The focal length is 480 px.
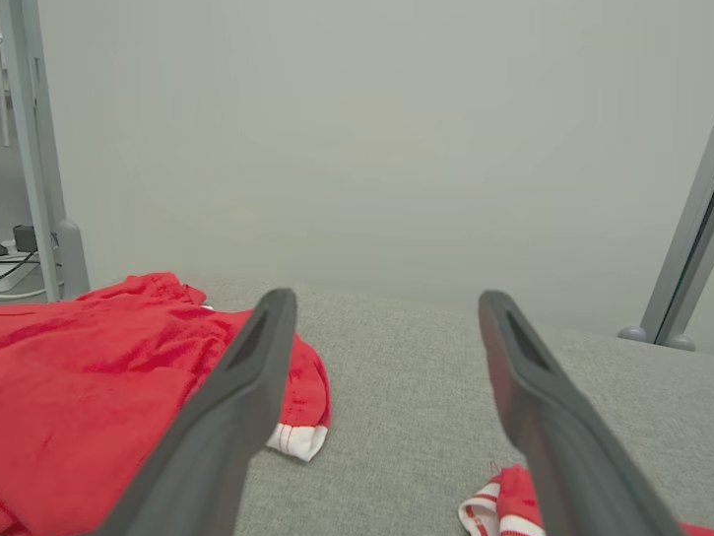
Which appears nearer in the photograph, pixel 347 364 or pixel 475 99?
pixel 347 364

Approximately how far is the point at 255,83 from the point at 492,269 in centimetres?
44.1

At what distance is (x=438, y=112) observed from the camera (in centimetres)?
65.2

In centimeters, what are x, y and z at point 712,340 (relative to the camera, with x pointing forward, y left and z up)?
(66.5, -53.2, -10.9)

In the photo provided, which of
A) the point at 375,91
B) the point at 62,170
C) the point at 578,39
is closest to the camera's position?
the point at 578,39

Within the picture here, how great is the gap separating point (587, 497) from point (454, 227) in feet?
2.184

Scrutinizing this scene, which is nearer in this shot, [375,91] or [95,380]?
[95,380]

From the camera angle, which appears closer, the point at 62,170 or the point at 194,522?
the point at 194,522

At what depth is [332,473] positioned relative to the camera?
10.02 inches

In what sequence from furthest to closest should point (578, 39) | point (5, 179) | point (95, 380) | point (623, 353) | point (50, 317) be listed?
point (5, 179) > point (578, 39) > point (623, 353) > point (50, 317) > point (95, 380)

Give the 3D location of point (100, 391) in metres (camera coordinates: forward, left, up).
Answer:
(0.267, 0.135, -0.066)

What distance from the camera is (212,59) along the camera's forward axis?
712 millimetres

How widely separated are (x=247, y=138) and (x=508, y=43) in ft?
1.297

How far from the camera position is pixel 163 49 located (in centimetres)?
72.6

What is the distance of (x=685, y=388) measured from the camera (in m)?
0.344

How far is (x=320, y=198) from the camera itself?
0.750 metres

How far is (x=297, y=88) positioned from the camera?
2.277 ft

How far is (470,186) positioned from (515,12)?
0.746ft

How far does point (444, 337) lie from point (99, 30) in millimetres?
703

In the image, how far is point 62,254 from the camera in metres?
0.922

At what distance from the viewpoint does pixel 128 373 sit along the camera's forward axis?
11.64 inches

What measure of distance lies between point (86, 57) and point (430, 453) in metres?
0.796

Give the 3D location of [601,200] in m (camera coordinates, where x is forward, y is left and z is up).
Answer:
(0.635, -0.338, 0.093)
